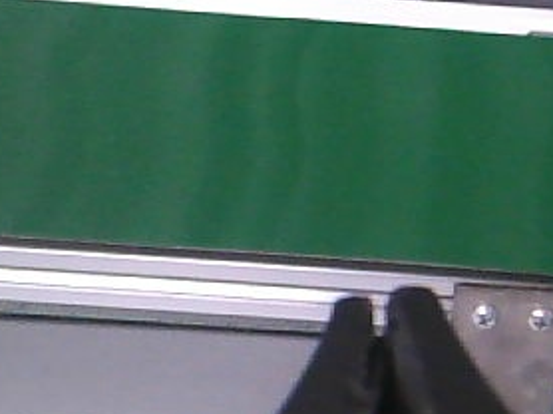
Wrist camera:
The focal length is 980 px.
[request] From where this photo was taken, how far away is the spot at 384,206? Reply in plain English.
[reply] The spot at 384,206 sits about 299 millimeters away.
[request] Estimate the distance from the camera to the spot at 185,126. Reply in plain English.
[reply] I'd say 335 millimeters.
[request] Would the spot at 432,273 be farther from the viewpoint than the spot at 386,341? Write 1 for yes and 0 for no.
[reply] 1
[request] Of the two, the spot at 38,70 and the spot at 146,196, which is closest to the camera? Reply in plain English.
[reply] The spot at 146,196 is in front.
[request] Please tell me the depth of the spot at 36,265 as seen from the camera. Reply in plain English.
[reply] Around 290 millimeters.
